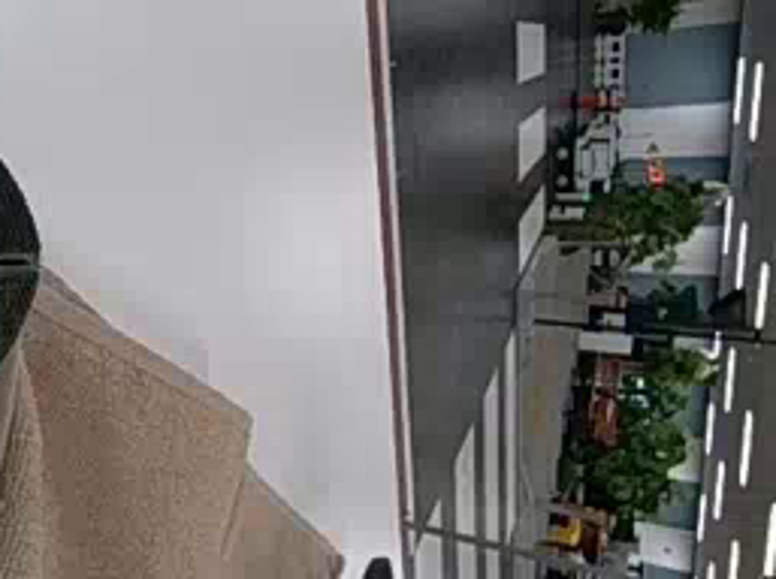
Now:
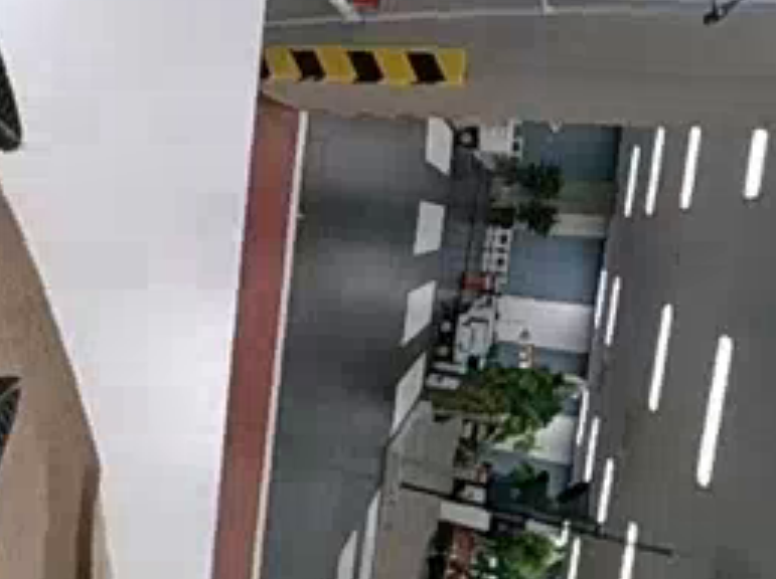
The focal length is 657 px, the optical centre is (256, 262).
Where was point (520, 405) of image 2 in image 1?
[656, 223]
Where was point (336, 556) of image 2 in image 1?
[480, 399]
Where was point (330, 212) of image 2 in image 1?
[423, 56]
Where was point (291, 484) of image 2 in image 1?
[426, 337]
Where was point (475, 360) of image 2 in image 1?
[599, 184]
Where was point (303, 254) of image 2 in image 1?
[400, 106]
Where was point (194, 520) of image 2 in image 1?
[368, 373]
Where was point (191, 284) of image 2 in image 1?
[326, 137]
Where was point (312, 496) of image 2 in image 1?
[448, 345]
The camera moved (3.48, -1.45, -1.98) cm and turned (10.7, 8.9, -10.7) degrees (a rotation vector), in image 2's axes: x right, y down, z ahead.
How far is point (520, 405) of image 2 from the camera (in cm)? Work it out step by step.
In image 1: (656, 223)
Lens distortion: small
Corrected for the turn = (656, 223) rotated by (-10.7, -8.9, 10.7) degrees = (522, 406)
Disparity in x = 522 − 520 = 2 px, too small to triangulate
Depth ≈ 863.3 cm
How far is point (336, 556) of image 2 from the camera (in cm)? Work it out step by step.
In image 1: (480, 399)
Lens distortion: small
Corrected for the turn = (480, 399) rotated by (-10.7, -8.9, 10.7) degrees = (340, 557)
Disparity in x = 340 − 336 = 4 px, too small to triangulate
Depth ≈ 494.0 cm
